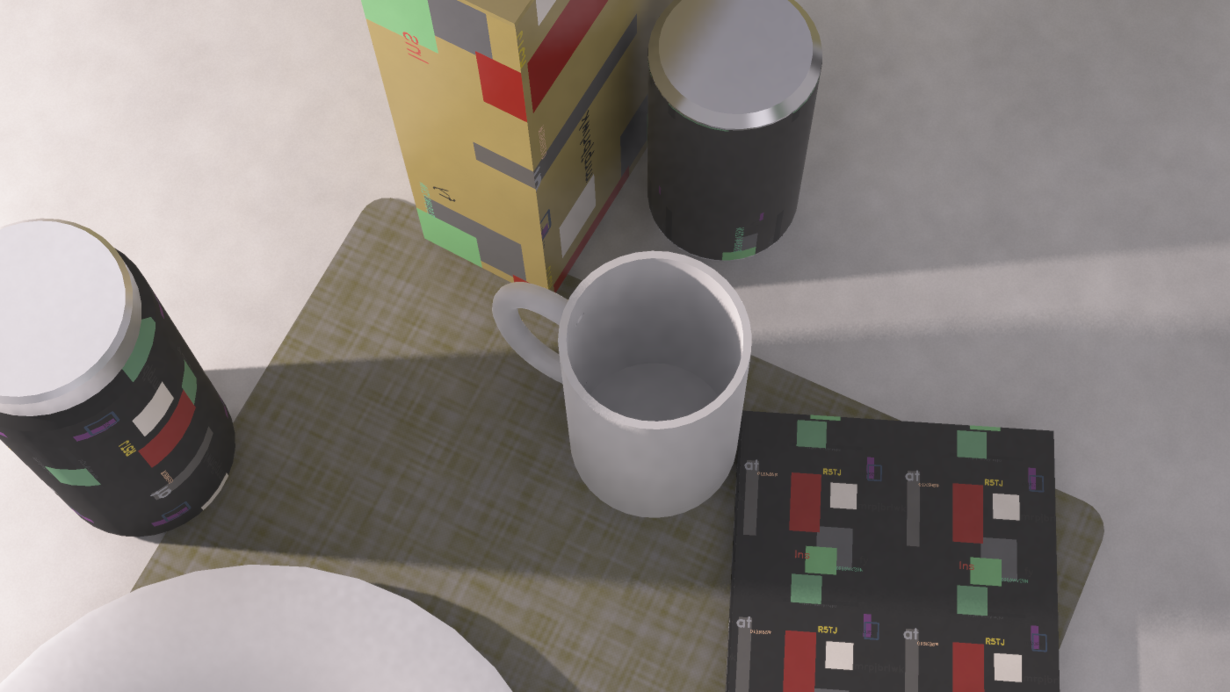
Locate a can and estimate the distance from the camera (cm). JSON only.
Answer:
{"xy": [729, 122], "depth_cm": 64.1}

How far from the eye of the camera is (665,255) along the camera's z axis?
633mm

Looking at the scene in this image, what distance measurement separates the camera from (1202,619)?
68.7cm

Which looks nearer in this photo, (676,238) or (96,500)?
(96,500)

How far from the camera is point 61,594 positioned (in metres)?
0.699

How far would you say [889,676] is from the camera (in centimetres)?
66.9

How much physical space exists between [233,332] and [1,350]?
17.3cm

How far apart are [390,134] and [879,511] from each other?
0.276 m

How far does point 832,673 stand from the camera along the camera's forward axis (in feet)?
2.198

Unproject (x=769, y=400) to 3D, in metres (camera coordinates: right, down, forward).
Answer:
(0.065, 0.023, 0.724)

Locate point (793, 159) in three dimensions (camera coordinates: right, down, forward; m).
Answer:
(0.071, -0.074, 0.686)

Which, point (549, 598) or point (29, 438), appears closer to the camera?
point (29, 438)

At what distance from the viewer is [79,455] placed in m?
0.608

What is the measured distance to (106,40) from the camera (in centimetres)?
80.0

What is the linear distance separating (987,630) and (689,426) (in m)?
0.159

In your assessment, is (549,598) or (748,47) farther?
(549,598)

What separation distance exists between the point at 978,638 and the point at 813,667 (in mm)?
66

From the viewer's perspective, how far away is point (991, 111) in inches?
30.61
